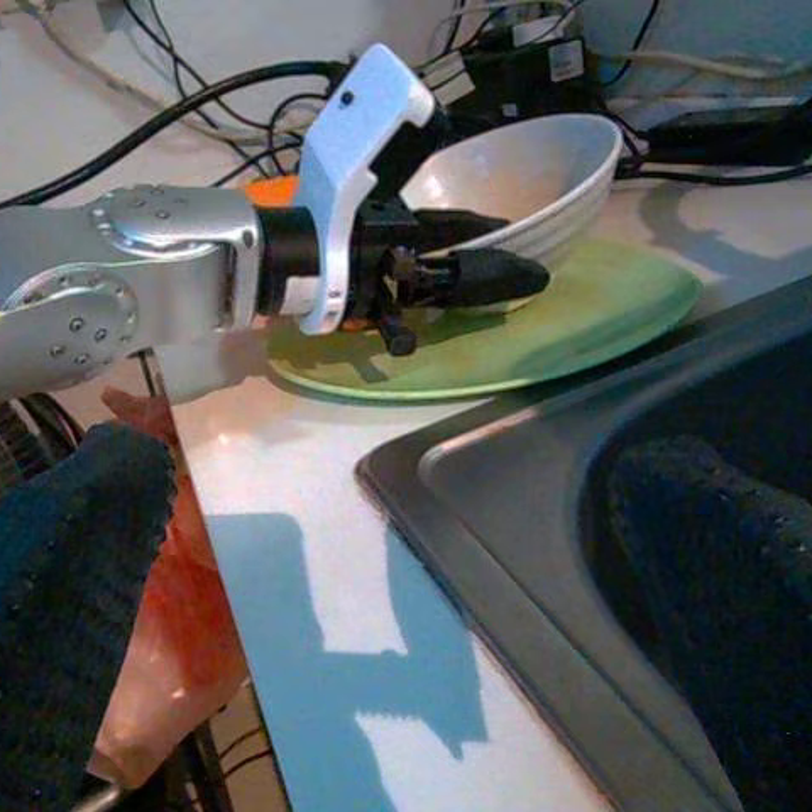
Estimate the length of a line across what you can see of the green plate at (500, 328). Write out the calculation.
True size ≈ 21.9 cm
Edges: (301, 385), (690, 275)
Size in the image = √((690 - 301)² + (385 - 275)²) = 404 px
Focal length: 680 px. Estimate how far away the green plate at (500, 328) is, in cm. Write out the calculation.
Distance from the camera = focal length × true size / size in the image = 680 × 21.9 / 404 = 36.9 cm
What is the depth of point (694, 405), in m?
0.310
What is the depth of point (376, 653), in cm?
21.3
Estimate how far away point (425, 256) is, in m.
0.315
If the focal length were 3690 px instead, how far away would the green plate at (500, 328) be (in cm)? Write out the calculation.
Distance from the camera = focal length × true size / size in the image = 3690 × 21.9 / 404 = 200.0 cm
